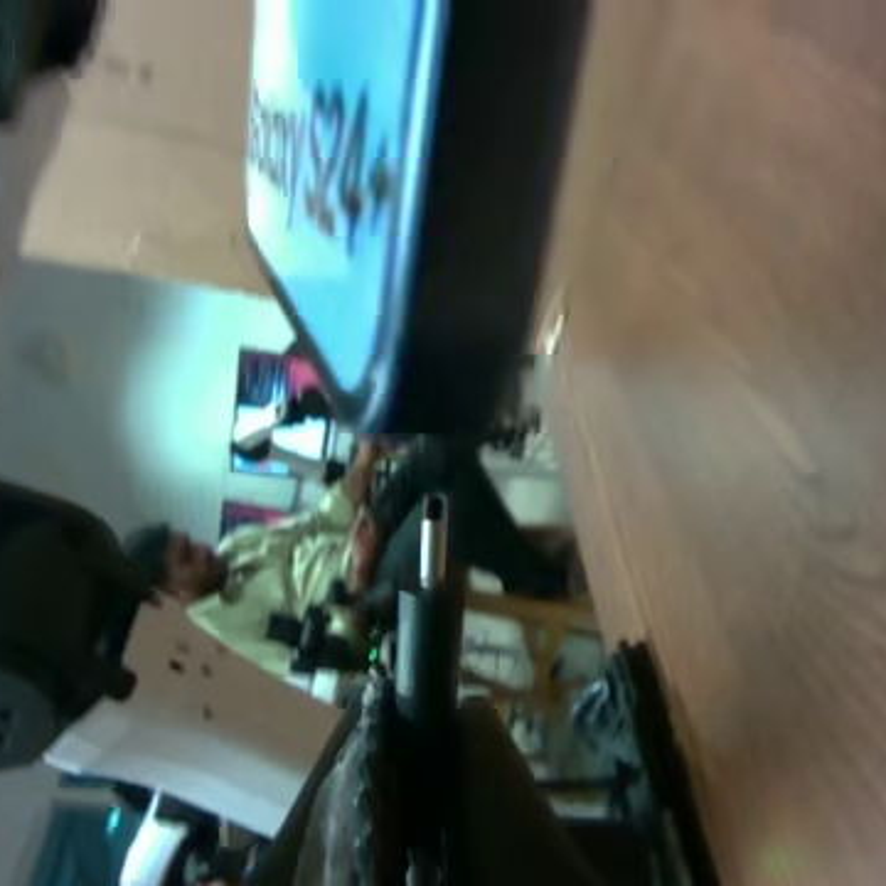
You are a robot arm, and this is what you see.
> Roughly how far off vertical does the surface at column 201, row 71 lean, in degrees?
1
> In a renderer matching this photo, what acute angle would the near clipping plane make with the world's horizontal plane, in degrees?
80
